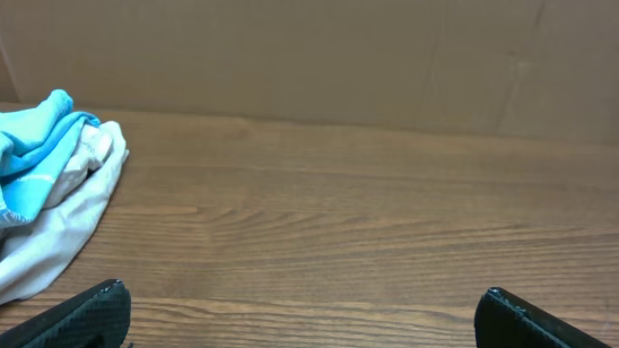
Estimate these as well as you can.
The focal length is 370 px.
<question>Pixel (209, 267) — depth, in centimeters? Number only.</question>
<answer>32.4</answer>
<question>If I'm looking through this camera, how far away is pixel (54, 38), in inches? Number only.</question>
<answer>21.1</answer>
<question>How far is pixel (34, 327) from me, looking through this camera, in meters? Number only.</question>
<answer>0.066</answer>
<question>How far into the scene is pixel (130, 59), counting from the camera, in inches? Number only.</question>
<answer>21.8</answer>
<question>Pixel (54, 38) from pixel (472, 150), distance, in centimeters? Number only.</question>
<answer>66.0</answer>
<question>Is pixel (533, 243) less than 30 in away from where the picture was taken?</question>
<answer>yes</answer>
